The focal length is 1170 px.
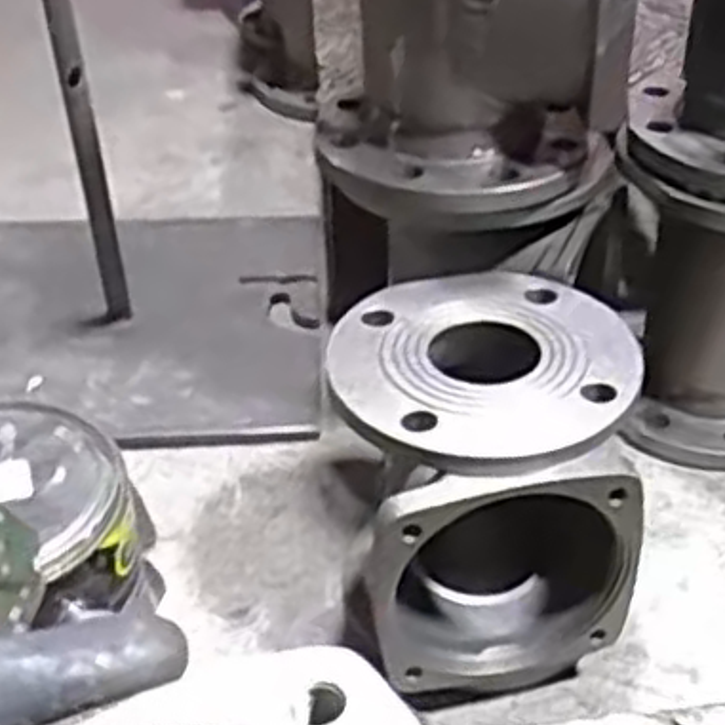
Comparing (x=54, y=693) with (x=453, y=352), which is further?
(x=453, y=352)

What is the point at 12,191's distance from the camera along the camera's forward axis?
4.150ft

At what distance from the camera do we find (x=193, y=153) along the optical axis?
1333mm

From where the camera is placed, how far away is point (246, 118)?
4.556 ft

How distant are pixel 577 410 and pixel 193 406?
1.367 ft

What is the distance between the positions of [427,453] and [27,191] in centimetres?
77.1

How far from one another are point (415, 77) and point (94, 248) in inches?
15.96

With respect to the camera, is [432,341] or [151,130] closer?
[432,341]

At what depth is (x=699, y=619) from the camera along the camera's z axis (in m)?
0.76

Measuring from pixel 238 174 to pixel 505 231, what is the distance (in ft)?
1.88

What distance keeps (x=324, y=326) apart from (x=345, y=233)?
146 mm

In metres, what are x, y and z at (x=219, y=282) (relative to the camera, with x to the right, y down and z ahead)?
(-0.130, -0.072, 1.117)

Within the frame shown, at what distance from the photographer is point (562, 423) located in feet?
2.04

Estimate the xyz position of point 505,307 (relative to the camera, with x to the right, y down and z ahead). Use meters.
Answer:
(0.088, -0.034, 0.717)

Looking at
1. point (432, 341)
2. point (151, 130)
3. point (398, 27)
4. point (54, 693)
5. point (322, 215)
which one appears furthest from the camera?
point (151, 130)

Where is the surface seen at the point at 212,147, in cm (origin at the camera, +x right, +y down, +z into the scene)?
(-16.1, -23.2, 133.0)

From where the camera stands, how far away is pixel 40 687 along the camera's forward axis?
0.798 ft

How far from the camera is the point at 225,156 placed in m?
1.31

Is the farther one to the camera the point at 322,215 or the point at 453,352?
the point at 322,215

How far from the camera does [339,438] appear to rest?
0.93 metres

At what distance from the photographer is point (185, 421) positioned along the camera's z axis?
3.112 ft

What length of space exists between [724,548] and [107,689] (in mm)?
641

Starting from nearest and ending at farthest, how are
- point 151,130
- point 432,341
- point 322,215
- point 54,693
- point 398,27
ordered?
point 54,693
point 432,341
point 398,27
point 322,215
point 151,130
